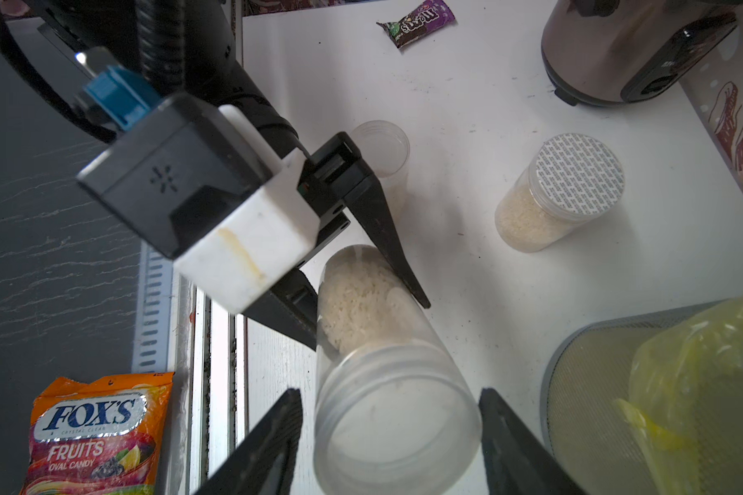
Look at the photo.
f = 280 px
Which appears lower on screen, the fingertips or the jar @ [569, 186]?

The fingertips are lower in the shot.

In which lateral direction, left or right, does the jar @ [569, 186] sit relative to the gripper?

Right, I think.

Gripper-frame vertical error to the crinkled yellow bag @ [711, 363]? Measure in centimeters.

You'd move 3.6 cm down.

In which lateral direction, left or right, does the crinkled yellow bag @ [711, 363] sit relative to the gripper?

Right, I think.

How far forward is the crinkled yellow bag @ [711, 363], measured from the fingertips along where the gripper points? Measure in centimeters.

It's 4.9 cm.

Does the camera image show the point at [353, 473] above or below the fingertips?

In the camera image, the point at [353, 473] is below the fingertips.

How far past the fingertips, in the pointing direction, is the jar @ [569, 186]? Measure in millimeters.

Roughly 196 mm ahead of the tips.

